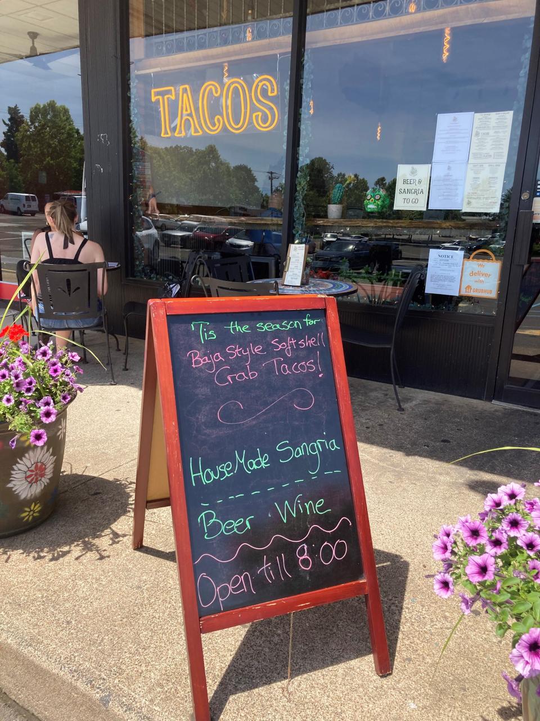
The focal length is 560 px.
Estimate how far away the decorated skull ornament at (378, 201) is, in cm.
484.8
